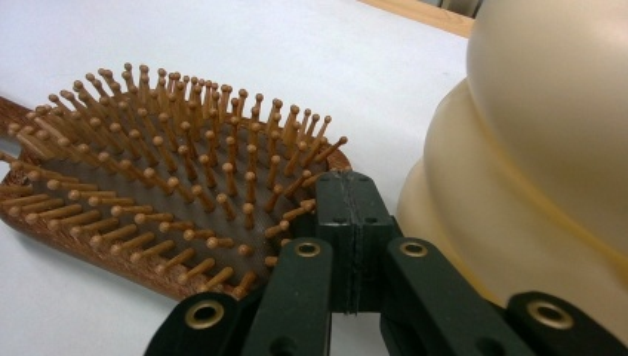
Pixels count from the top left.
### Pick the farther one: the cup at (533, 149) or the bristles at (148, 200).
the bristles

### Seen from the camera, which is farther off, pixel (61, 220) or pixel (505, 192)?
pixel (61, 220)

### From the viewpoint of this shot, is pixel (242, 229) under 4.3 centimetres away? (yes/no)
no

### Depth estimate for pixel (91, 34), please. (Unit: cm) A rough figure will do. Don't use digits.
twenty-two centimetres

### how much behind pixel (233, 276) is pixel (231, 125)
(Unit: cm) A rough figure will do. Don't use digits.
four centimetres

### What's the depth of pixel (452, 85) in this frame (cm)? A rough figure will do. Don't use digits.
twenty-one centimetres

